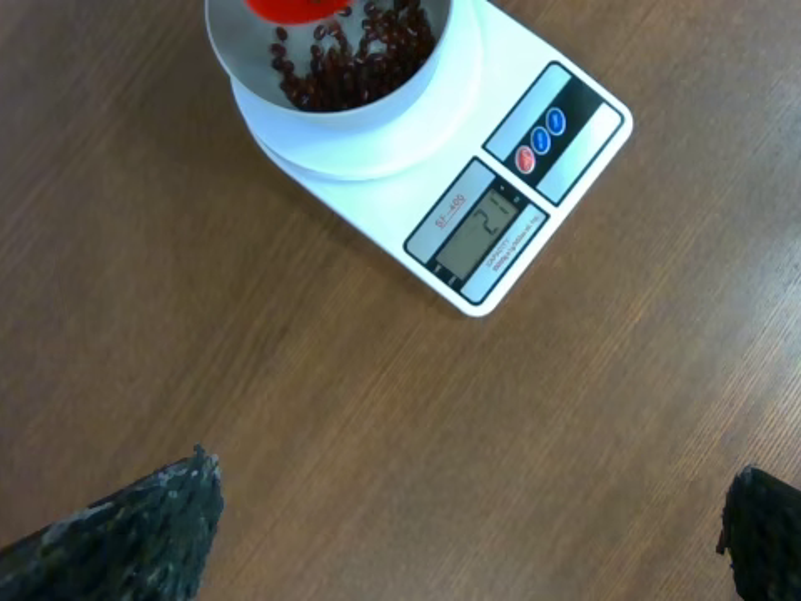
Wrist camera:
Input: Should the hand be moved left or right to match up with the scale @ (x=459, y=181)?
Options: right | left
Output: left
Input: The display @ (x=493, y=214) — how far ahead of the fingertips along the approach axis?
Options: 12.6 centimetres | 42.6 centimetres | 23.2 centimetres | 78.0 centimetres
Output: 23.2 centimetres
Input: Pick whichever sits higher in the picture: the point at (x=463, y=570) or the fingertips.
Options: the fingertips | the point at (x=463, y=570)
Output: the fingertips
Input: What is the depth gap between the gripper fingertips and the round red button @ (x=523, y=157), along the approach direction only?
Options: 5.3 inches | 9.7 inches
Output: 9.7 inches
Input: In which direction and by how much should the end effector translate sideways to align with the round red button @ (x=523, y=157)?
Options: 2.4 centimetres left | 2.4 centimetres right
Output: 2.4 centimetres right
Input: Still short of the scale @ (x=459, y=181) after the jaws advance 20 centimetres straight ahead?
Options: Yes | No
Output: Yes
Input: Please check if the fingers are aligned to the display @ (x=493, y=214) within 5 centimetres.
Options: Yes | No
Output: Yes
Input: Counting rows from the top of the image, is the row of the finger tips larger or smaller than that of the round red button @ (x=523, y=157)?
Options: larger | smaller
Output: larger
